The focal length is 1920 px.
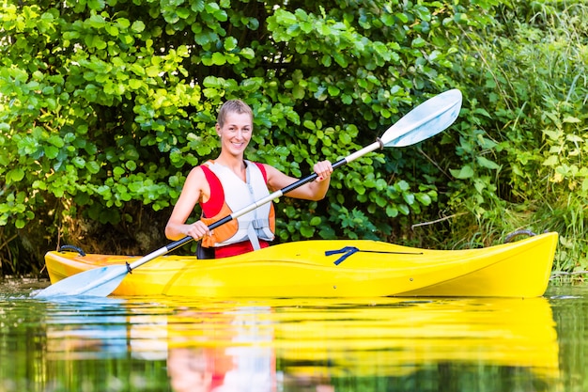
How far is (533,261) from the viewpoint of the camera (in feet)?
27.2

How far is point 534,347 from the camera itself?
16.9 feet

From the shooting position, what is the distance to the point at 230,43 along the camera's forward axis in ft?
36.2

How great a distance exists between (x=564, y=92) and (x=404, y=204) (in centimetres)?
162

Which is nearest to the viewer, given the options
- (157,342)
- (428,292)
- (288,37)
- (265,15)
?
(157,342)

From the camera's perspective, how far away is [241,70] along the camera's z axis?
38.5 ft

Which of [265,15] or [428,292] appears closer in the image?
[428,292]

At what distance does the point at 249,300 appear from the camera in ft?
28.8

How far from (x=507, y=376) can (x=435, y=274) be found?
421cm

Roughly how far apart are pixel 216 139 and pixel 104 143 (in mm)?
1411

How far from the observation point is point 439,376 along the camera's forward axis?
165 inches

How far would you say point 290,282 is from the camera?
29.0 ft

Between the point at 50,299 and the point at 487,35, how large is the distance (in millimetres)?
6989

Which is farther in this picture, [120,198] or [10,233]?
[10,233]

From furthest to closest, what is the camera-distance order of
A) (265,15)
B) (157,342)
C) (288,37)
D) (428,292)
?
(265,15) → (288,37) → (428,292) → (157,342)

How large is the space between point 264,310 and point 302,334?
5.82 feet

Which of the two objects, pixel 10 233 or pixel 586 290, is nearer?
pixel 586 290

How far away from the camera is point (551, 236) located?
828cm

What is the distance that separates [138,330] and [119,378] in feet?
6.59

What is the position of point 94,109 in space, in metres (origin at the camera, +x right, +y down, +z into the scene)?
(-1.26, -0.55, 12.12)

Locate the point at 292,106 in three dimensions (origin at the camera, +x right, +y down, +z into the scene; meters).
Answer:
(-0.01, -0.55, 11.80)

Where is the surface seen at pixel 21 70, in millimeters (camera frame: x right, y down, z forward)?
(-1532, -701, 10781)

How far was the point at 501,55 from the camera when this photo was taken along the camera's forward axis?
1403 centimetres
